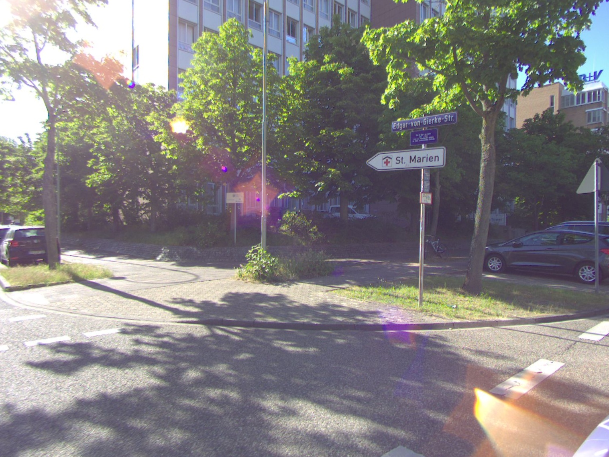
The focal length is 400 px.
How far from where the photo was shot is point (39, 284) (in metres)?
9.81

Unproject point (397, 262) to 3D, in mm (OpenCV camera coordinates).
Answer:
(3472, 1203, 15053)

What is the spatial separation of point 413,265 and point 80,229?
25983mm

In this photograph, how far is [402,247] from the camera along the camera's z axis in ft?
67.6

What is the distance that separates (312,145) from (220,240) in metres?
5.39

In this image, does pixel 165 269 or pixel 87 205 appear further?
pixel 87 205

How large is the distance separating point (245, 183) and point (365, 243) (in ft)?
23.6

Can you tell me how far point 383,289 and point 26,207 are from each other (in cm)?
4183

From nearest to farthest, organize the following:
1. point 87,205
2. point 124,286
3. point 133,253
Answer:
point 124,286 → point 133,253 → point 87,205

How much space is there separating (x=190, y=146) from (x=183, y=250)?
13.6 ft

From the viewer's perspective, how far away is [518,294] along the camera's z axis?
8.42m

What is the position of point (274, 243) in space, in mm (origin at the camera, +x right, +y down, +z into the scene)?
(-1223, 604, 16073)

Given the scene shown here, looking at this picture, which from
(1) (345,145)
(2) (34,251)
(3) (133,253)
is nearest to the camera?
(2) (34,251)

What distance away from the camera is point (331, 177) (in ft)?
53.9

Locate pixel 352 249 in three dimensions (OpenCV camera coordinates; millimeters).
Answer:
(2161, 925, 18108)

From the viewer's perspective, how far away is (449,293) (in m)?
8.36

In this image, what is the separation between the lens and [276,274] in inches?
414

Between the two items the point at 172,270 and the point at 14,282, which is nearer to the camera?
the point at 14,282

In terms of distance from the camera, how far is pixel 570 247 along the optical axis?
38.7 ft

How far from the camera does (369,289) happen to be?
28.1 feet

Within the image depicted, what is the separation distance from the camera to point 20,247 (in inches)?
545

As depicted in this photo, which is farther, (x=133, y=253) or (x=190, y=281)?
(x=133, y=253)

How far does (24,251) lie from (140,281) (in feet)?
22.2
